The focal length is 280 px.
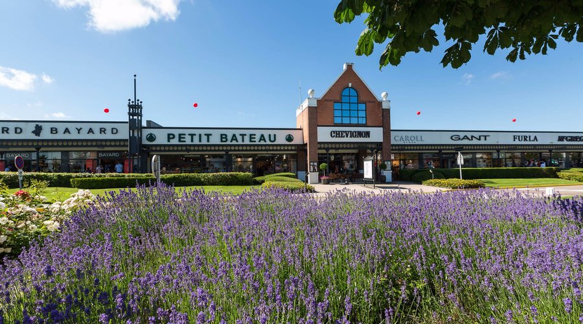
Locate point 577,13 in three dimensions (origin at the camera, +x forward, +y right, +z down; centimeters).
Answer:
(290, 300, -155)

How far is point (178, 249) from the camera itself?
11.1 ft

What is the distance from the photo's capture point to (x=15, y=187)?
1686 centimetres

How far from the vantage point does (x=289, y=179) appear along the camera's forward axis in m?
19.4

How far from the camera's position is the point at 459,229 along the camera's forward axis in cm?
371

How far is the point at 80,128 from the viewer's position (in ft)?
76.7

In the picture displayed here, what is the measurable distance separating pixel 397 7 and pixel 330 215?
3357mm

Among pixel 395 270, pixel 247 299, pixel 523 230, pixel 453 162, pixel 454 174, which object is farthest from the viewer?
pixel 453 162

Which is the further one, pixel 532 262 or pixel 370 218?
pixel 370 218

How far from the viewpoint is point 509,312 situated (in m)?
2.00

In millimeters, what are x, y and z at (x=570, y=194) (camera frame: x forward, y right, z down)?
(13242, 13335, 1533)

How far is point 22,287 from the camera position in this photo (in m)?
2.26

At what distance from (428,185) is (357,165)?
29.7ft

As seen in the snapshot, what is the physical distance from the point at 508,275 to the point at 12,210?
312 inches

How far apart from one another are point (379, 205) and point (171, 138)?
22769 mm

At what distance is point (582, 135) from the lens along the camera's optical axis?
32.9m

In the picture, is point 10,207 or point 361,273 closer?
point 361,273

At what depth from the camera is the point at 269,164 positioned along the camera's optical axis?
2792 centimetres

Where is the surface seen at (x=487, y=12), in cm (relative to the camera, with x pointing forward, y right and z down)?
(269, 190, -145)

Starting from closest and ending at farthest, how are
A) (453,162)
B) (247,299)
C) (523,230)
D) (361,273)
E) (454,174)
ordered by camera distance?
(247,299) → (361,273) → (523,230) → (454,174) → (453,162)

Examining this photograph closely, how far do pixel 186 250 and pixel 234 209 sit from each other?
211cm

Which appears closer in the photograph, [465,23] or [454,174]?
[465,23]

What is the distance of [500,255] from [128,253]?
428cm
